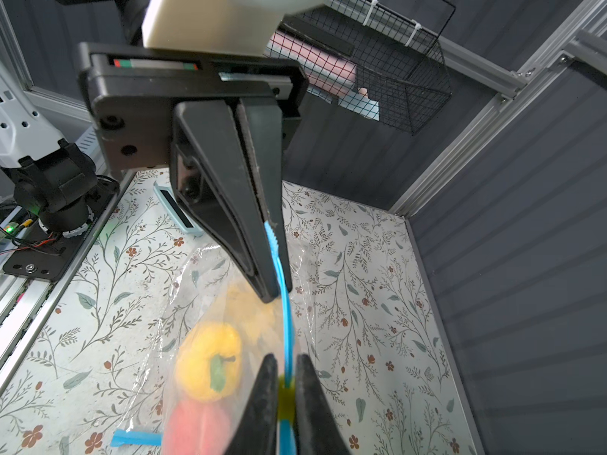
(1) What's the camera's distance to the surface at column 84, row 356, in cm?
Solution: 32.9 cm.
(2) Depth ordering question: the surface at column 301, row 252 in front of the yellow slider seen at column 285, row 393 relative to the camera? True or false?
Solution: False.
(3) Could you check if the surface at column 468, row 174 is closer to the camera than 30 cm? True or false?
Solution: False.
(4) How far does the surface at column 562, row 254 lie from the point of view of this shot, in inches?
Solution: 17.7 in.
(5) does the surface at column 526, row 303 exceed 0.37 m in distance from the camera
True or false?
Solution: True.
